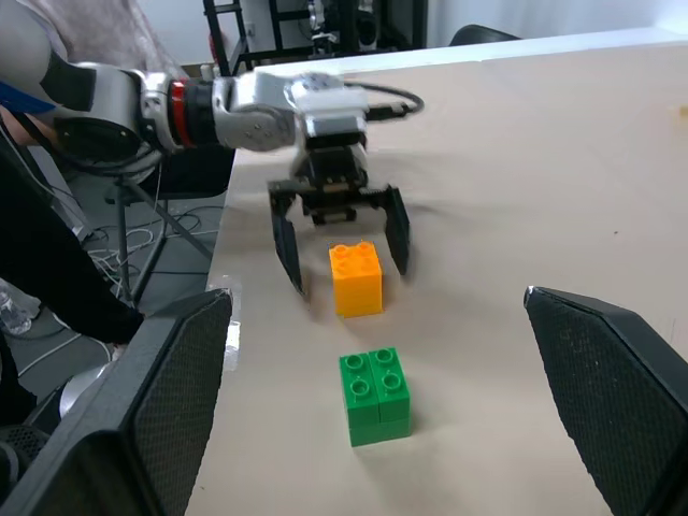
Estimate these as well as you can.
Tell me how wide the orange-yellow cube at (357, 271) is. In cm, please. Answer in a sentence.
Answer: The real width of the orange-yellow cube at (357, 271) is roughly 3 cm.
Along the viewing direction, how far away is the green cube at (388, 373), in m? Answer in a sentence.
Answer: Relative to the camera, the green cube at (388, 373) sits at a depth of 0.20 m.
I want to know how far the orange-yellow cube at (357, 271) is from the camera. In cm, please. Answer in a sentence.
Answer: From the viewpoint of this photo, the orange-yellow cube at (357, 271) is 26 cm away.
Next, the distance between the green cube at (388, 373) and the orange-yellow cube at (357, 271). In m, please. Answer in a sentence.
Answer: A string stretched from the green cube at (388, 373) to the orange-yellow cube at (357, 271) would measure 0.08 m.
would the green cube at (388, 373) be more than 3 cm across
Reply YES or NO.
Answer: NO
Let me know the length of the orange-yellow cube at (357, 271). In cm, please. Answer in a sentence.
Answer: The overall length of the orange-yellow cube at (357, 271) works out to 5 cm.
